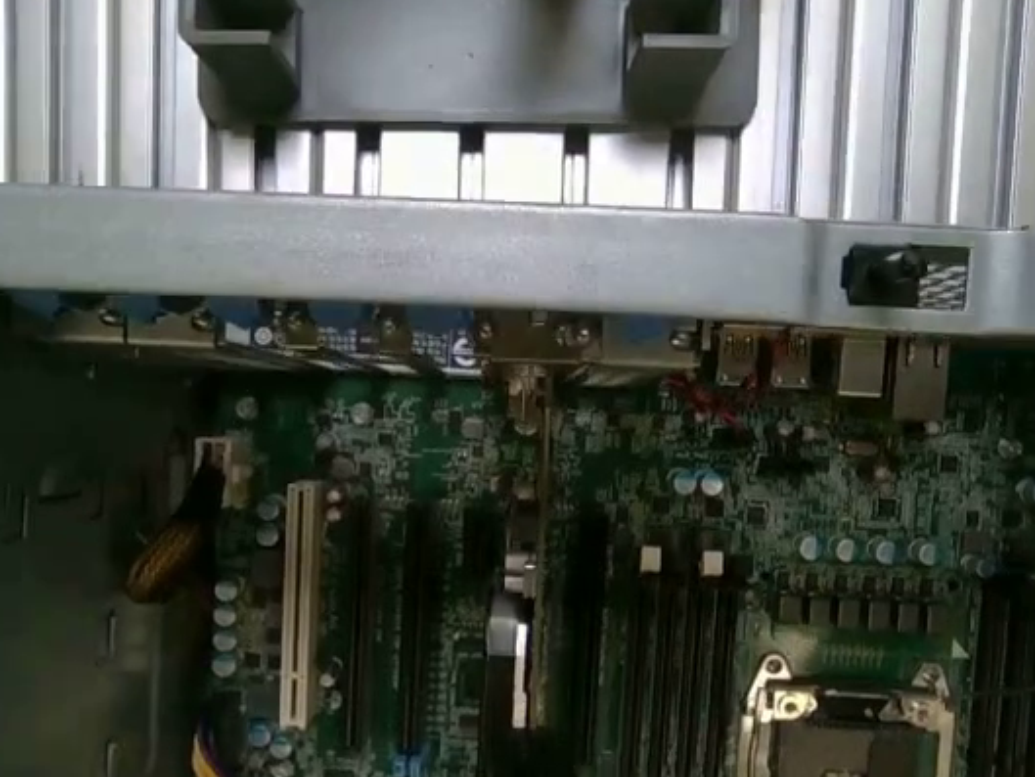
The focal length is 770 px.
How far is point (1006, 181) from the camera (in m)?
0.286
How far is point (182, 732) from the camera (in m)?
0.272
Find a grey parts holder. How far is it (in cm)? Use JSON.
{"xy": [302, 51], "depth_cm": 28.5}
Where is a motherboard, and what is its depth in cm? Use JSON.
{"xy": [789, 570], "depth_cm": 27.2}
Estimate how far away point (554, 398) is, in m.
0.271
